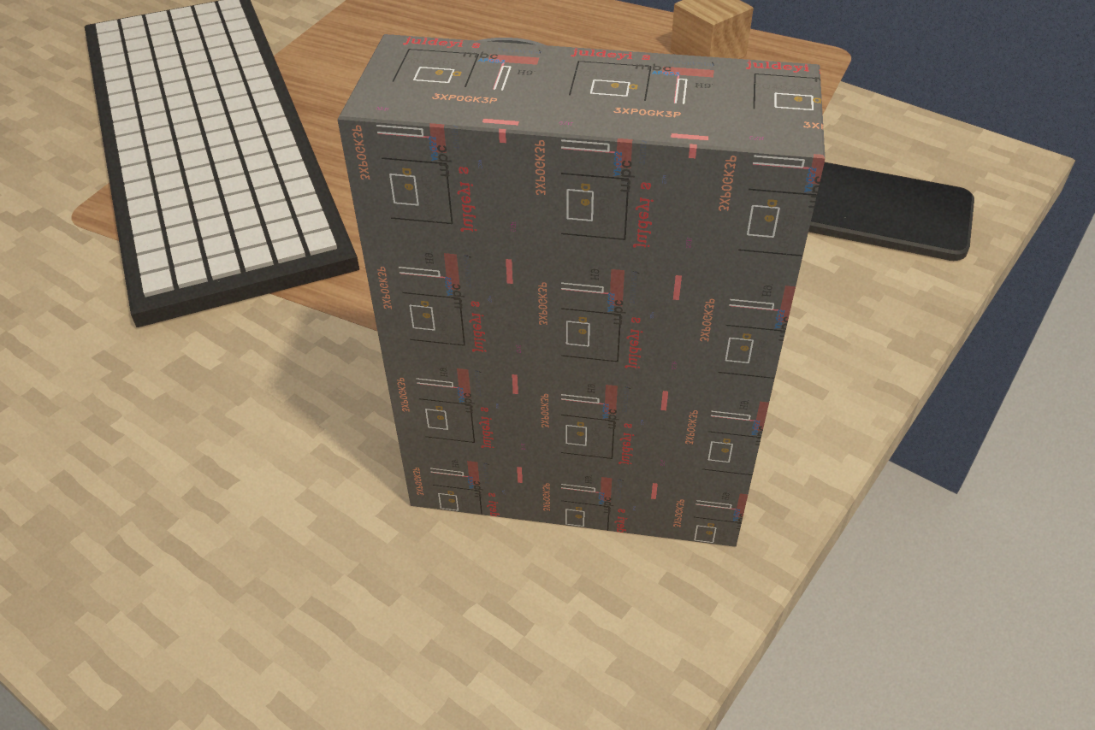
What is the distance between the camera and the cube seen at (711, 28)? Roughly is fine. Reply in plain English. -> Depth: 28 inches.
What is the distance between the camera and the keyboard seen at (208, 163)? Roughly is fine. Reply in plain English. -> Depth: 25 inches.
What is the distance between the camera and the box seen at (582, 272)? Roughly is fine. Reply in plain English. -> Depth: 14 inches.
